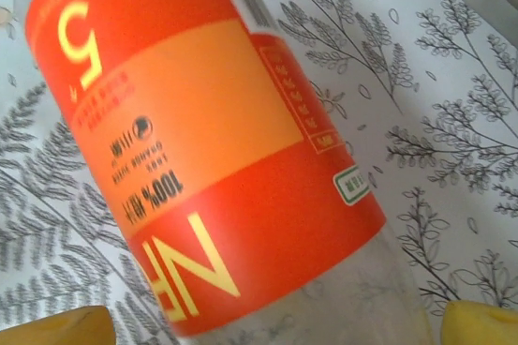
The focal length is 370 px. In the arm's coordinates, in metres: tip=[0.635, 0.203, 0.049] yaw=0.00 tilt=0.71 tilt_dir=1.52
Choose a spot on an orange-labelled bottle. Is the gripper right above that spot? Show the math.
Orange-labelled bottle: at (205, 162)
Spot straight below the gripper: (278, 321)
Gap right in the image ≈ -0.015 m
Gap up in the image ≈ 0.031 m
Image right, in the arm's axes = (cos(yaw), sin(yaw)) = (cos(0.00), sin(0.00)) = (1.000, 0.000)
Image up, in the arm's axes = (-sin(yaw), cos(yaw)) = (0.000, 1.000)
Move = gap right × image right + gap up × image up = -0.015 × (1.000, 0.000) + 0.031 × (0.000, 1.000) = (-0.015, 0.031) m
Target = tip + move = (0.635, 0.203) + (-0.015, 0.031) = (0.620, 0.234) m
Distance to move = √((-0.015)² + 0.031²) = 0.034 m
Lined up (within 0.02 m)? 0.034 ≥ 0.02, so no
